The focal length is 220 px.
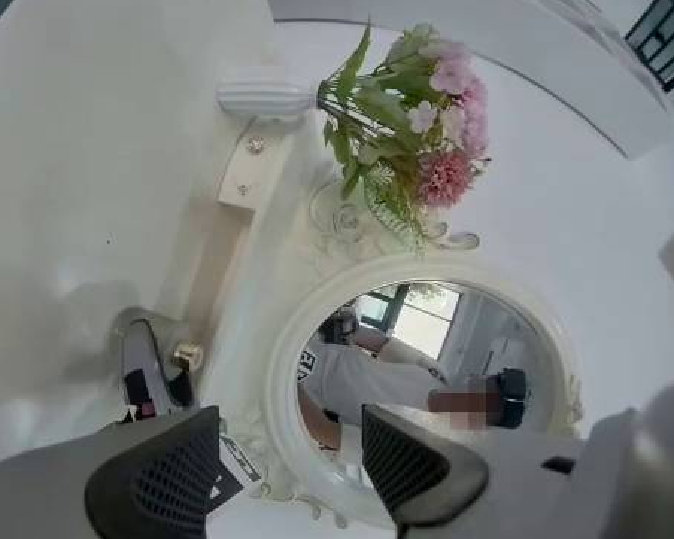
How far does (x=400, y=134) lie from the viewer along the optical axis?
0.201 meters

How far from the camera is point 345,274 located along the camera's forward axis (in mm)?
365

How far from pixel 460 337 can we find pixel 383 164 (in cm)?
33.5

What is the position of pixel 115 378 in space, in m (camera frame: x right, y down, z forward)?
(-0.265, 0.130, 0.170)

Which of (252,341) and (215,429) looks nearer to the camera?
(215,429)

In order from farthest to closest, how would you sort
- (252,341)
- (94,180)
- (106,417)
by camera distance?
(252,341) > (106,417) > (94,180)

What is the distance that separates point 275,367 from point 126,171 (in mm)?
333

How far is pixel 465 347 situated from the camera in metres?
0.389

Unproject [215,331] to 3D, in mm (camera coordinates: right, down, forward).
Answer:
(-152, 77, 248)

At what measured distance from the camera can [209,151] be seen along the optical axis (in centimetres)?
24.4

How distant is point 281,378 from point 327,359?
0.291ft

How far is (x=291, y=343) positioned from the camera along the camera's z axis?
1.132 ft

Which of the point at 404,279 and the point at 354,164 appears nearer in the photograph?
the point at 354,164

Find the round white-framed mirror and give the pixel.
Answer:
(427,370)

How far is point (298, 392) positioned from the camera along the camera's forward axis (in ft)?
1.154

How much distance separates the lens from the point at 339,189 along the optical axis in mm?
390

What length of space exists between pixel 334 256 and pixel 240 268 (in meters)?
0.166

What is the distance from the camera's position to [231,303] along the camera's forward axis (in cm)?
25.7
